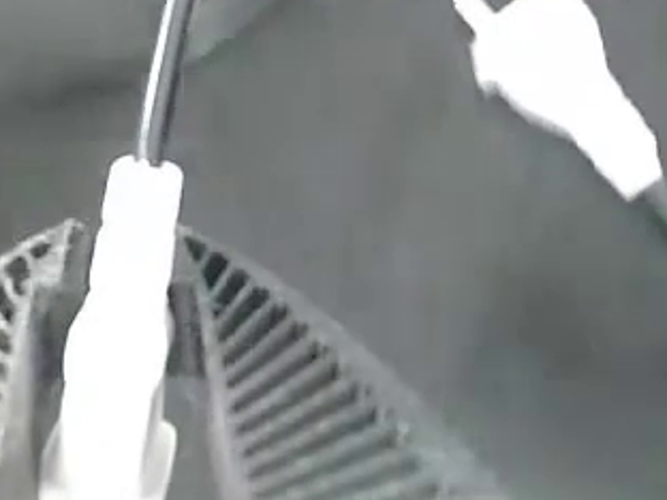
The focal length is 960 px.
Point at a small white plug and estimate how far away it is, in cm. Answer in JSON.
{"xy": [535, 50], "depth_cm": 20.0}
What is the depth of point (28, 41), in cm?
22.3
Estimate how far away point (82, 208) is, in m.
0.211
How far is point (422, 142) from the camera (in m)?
0.202
